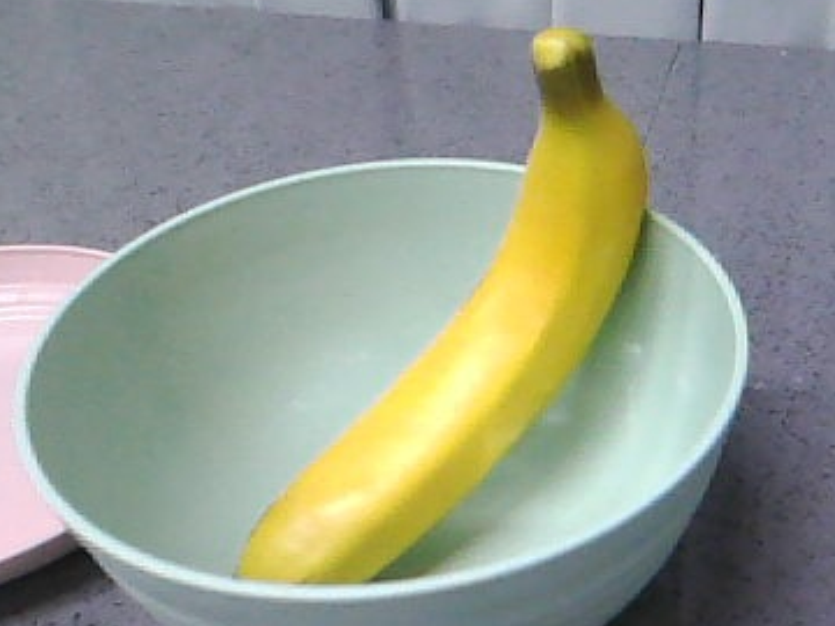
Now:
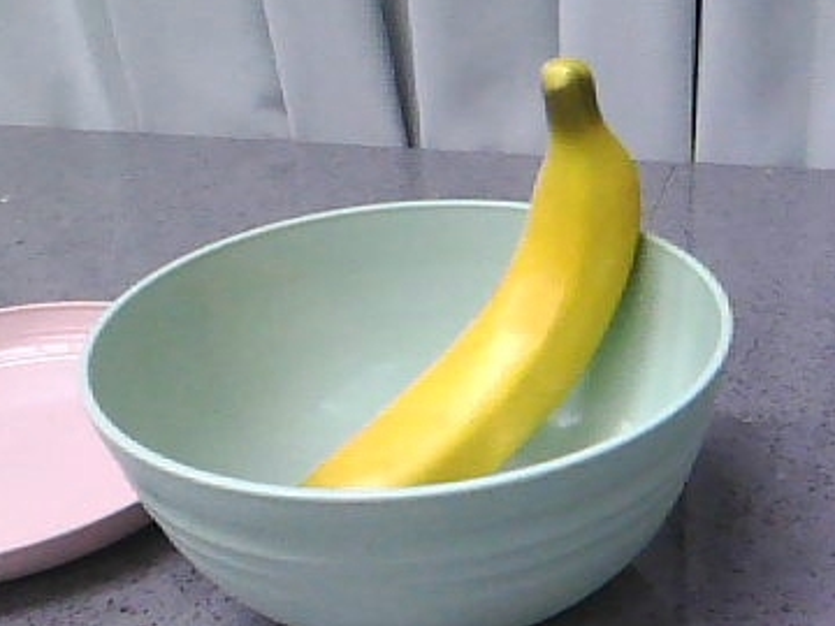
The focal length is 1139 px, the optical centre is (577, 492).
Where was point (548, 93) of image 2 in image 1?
[540, 69]
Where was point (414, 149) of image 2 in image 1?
[391, 22]
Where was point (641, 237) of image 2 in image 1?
[645, 218]
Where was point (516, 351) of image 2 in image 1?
[506, 347]
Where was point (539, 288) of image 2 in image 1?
[531, 276]
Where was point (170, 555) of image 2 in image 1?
hidden
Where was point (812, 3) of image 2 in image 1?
out of view
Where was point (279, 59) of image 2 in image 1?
out of view
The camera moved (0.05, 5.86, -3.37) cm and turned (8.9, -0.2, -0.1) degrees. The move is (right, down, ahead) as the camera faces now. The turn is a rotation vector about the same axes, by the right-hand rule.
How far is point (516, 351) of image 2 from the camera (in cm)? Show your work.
In image 1: (506, 347)
Lens distortion: small
Corrected for the turn = (506, 347) rotated by (-8.9, 0.2, 0.1) degrees = (511, 525)
Parallax in y = 525 - 351 = 174 px
Pixels from centre = 525 - 492 = 33 px
Depth = (focal length * move down - pixels from centre * move ahead) / parallax = (1139 * 5.86 - 33 * (-3.37)) / 174 = (6674.54 - (-111.21)) / 174 = 6785.75 / 174 = 39.0 cm
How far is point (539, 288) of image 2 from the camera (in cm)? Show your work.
In image 1: (531, 276)
Lens distortion: small
Corrected for the turn = (531, 276) rotated by (-8.9, 0.2, 0.1) degrees = (536, 455)
Parallax in y = 455 - 288 = 167 px
Pixels from centre = 455 - 492 = -37 px
Depth = (focal length * move down - pixels from centre * move ahead) / parallax = (1139 * 5.86 - (-37) * (-3.37)) / 167 = (6674.54 - 124.69) / 167 = 6549.85 / 167 = 39.2 cm
